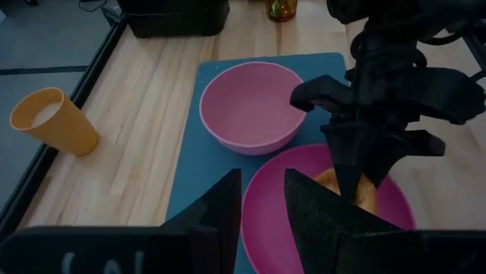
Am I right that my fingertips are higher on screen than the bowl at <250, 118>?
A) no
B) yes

A

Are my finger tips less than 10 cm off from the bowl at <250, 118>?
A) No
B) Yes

A

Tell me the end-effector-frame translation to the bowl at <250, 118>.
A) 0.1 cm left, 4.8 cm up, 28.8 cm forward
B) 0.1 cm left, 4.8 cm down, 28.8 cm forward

B

